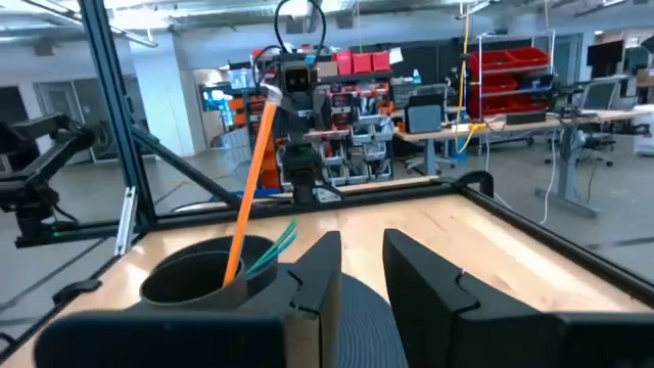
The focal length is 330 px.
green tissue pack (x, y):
Green tissue pack not visible
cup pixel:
column 192, row 276
